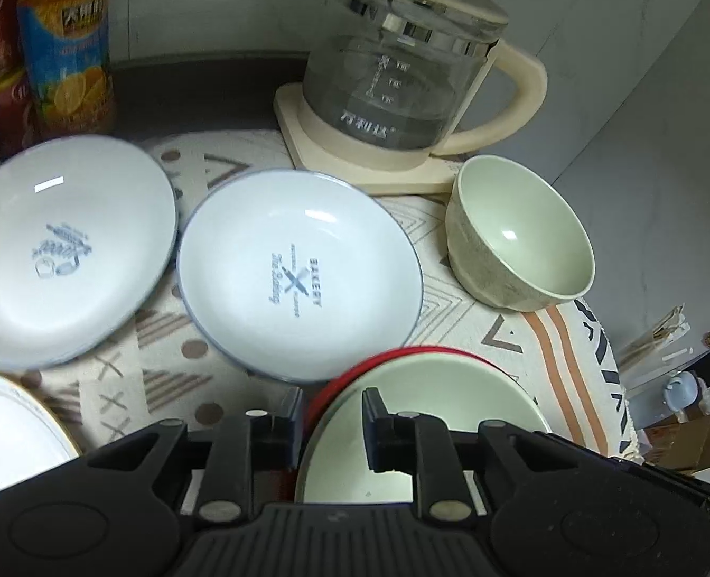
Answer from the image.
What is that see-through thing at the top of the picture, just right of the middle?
A glass electric kettle

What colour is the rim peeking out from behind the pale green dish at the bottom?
Red

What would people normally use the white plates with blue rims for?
Serving food

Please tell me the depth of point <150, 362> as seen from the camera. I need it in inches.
8.9 inches

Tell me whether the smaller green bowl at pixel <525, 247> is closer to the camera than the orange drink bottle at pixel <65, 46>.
No

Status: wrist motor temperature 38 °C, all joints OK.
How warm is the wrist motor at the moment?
The wrist motor is at 38 °C.

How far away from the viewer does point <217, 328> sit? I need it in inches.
9.3 inches

